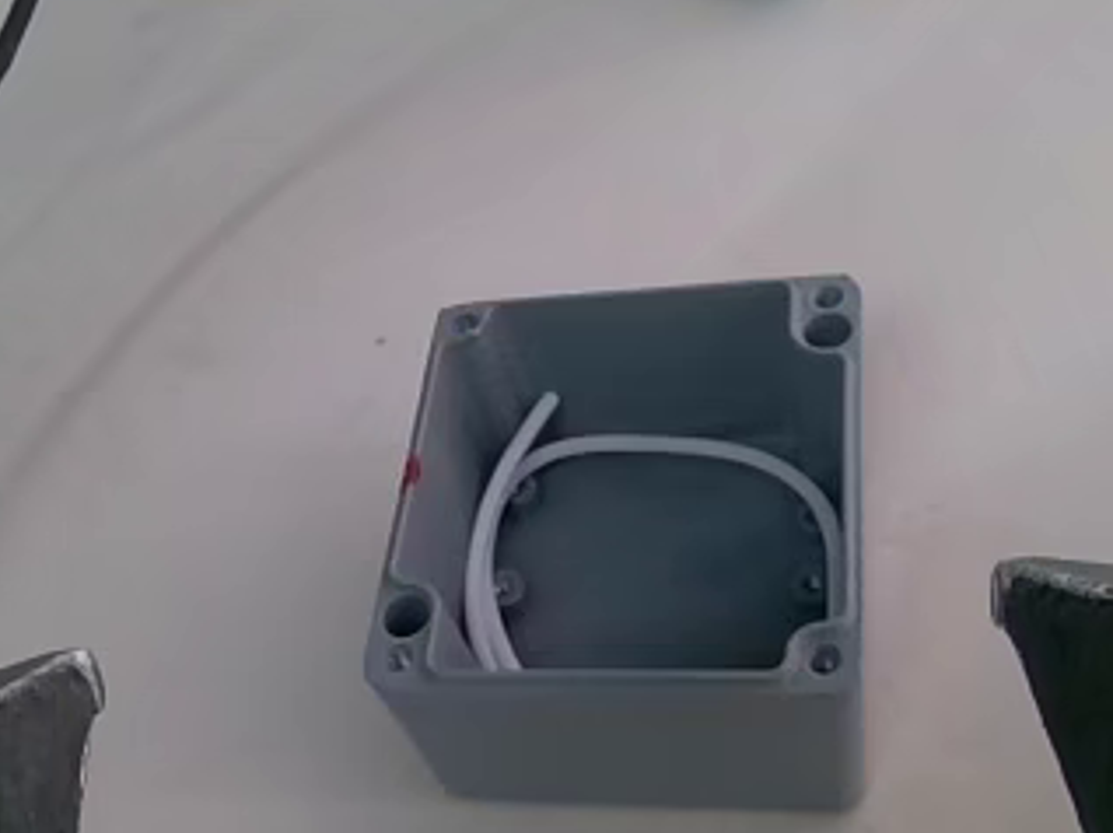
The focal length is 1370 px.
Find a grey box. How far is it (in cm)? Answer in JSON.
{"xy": [680, 631], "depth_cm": 22.7}
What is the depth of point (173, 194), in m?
0.341
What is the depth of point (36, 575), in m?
0.283
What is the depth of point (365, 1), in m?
0.368
